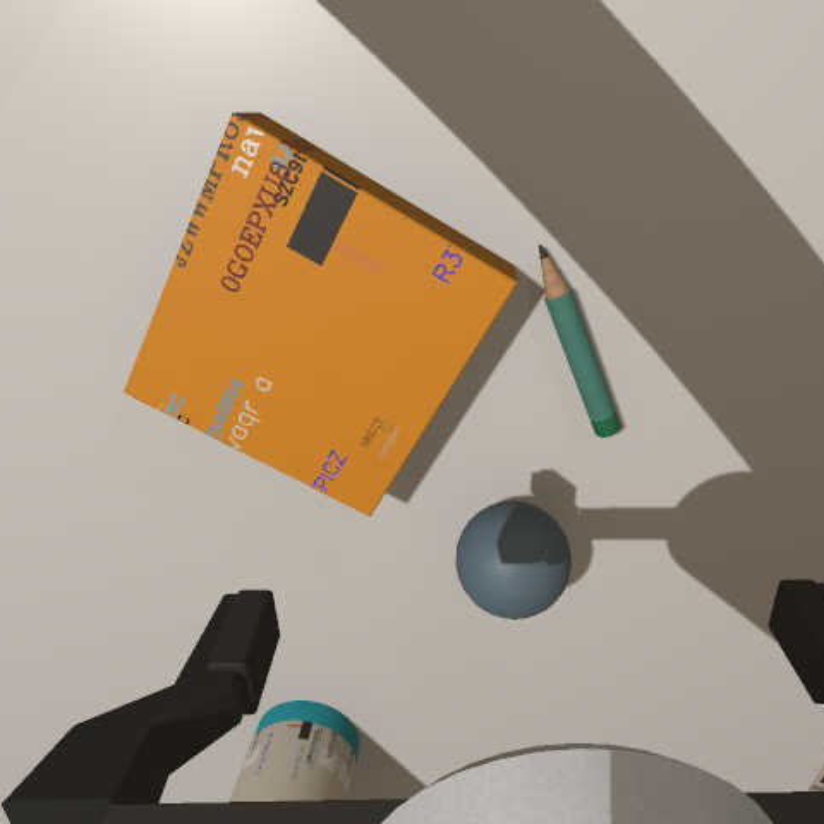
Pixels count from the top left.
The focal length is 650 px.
1. What's the approach distance from the fingertips to the ball?
A. 219 millimetres
B. 387 millimetres
C. 124 millimetres
C.
2. Nearest to the fingers out of the box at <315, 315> and the point at <809, 42>?
A. the box
B. the point at <809, 42>
A.
3. What's the vertical misalignment between the gripper heading and the point at <40, 90>, seen in the wrist cam?
A. 103 millimetres up
B. 103 millimetres down
A.
4. What is the separation between the fingertips and the marker?
A. 246 millimetres
B. 116 millimetres
C. 169 millimetres
C.
5. aim check on the ball, tolerance 40 millimetres
A. No
B. Yes
A.
6. Tell me if the point at <40, 90> is further right than the fingers.
A. No
B. Yes
A.
